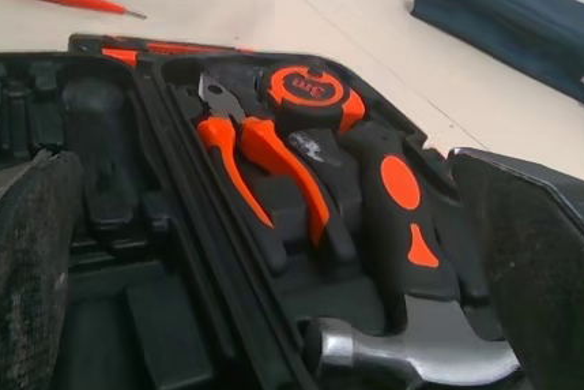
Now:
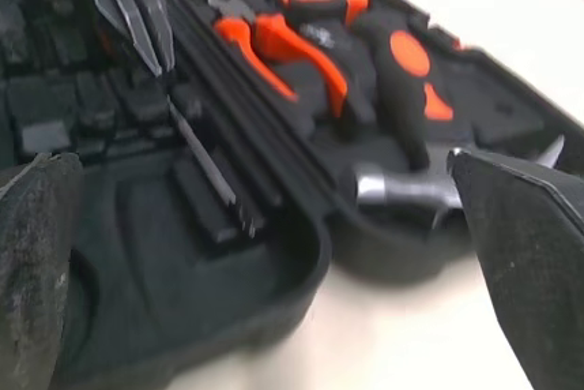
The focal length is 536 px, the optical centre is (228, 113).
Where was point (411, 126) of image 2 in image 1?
[393, 270]
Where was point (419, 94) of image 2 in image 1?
[405, 233]
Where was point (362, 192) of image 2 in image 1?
[327, 352]
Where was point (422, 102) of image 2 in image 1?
[407, 243]
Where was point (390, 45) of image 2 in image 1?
[380, 169]
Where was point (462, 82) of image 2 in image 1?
[453, 219]
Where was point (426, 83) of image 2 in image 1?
[413, 222]
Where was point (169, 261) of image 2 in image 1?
out of view
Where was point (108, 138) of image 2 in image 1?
hidden
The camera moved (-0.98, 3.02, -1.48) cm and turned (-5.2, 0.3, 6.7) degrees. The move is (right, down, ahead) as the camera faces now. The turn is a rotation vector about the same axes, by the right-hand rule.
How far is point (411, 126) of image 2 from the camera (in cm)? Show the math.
In image 1: (393, 270)
Lens distortion: small
Corrected for the turn = (393, 270) rotated by (5.2, -0.3, -6.7) degrees = (401, 199)
Parallax in y = 199 − 126 = 73 px
Pixels from centre = 199 − 113 = 86 px
Depth = (focal length × move down − pixels from centre × move ahead) / parallax = (536 × 3.02 − 86 × (-1.48)) / 73 = (1618.72 − (-127.28)) / 73 = 1746 / 73 = 23.9 cm
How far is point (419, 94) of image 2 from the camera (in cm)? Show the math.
In image 1: (405, 233)
Lens distortion: small
Corrected for the turn = (405, 233) rotated by (5.2, -0.3, -6.7) degrees = (409, 162)
Parallax in y = 162 − 94 = 68 px
Pixels from centre = 162 − 113 = 49 px
Depth = (focal length × move down − pixels from centre × move ahead) / parallax = (536 × 3.02 − 49 × (-1.48)) / 68 = (1618.72 − (-72.52)) / 68 = 1691.24 / 68 = 24.9 cm
